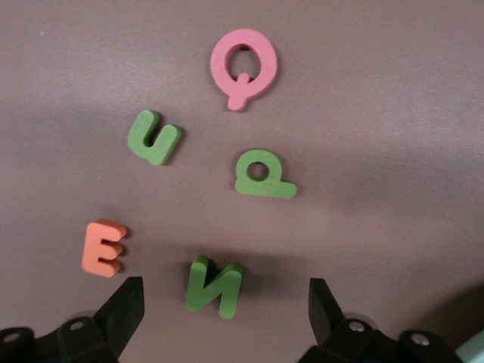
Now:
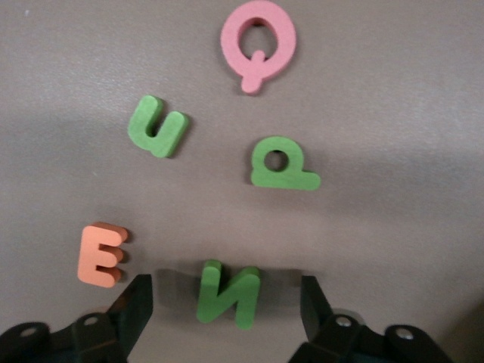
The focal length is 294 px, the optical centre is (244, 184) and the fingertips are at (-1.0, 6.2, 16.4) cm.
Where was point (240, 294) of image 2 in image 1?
[223, 288]
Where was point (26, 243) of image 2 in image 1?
[38, 235]
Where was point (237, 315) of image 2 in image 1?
[221, 306]
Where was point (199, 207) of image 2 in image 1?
[189, 209]
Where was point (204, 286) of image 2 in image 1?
[192, 280]
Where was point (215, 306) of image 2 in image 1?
[202, 297]
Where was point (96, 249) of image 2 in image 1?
[98, 243]
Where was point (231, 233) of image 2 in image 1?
[218, 232]
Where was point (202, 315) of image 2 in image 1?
[190, 305]
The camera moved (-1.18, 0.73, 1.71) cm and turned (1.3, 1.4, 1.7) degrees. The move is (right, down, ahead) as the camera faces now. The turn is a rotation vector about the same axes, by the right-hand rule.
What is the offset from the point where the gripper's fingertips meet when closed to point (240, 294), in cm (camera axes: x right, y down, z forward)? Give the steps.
Same point in image 1: (223, 288)
Lens distortion: small
With the camera's turn undone = (223, 288) rotated by (-1.3, -1.4, -1.7) degrees = (219, 296)
Shift in x = 219 - 240 = -21 px
Pixels from centre = 219 - 244 = -25 px
Depth = (focal length * move right - pixels from centre * move ahead) / shift = (294 * (-1.18) - (-25) * 1.71) / (-21) = (-346.92 - (-42.75)) / (-21) = -304.17 / (-21) = 14.5 cm
Right of the camera = (x - centre x) * depth / focal length = (240 - 244) * 14.5 / 294 = -0.2 cm
Down from the camera = (y - centre y) * depth / focal length = (294 - 184) * 14.5 / 294 = 5.4 cm
Offset = (right, down, depth) - fingertips = (-0.2, 5.4, 14.5) - (-1.0, 6.2, 16.4) = (0.8, -0.8, -1.9) cm
Between the fingers? yes
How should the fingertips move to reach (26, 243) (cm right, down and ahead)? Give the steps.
Same point in image 1: (38, 235)
Lens distortion: small
With the camera's turn undone = (38, 235) rotated by (-1.3, -1.4, -1.7) degrees = (28, 249)
Shift in y = 249 - 243 = 6 px, too small to triangulate
Depth by eye ~ 15.9 cm
Right of the camera = (x - centre x) * depth / focal length = (26 - 244) * 15.9 / 294 = -11.8 cm
Down from the camera = (y - centre y) * depth / focal length = (243 - 184) * 15.9 / 294 = 3.2 cm
Offset = (right, down, depth) - fingertips = (-11.8, 3.2, 15.9) - (-1.0, 6.2, 16.4) = (-10.8, -3.0, -0.5) cm
Between the fingers? no
